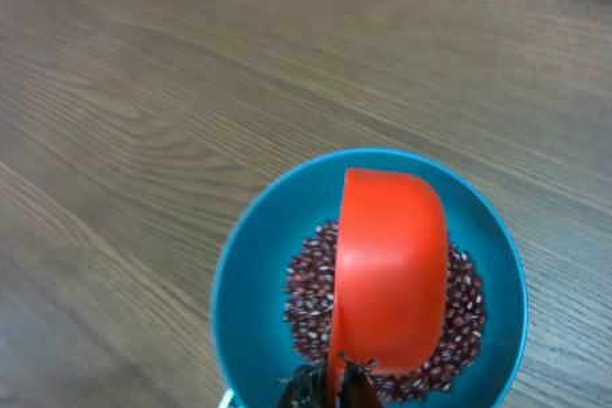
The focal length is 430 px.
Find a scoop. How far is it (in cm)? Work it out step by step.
Position in the image: (392, 228)
Edges: (383, 373), (398, 174)
Size in pixels = √((398 − 383)² + (373 − 174)²) = 200 px
Actual size ≈ 5.8 cm
Distance from the camera = focal length × actual size / size in pixels = 430 × 5.8 / 200 = 12.5 cm
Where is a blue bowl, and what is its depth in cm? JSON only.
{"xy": [298, 202], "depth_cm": 26.8}
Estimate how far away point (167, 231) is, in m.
0.389
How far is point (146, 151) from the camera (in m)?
0.420
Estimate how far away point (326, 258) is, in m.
0.281
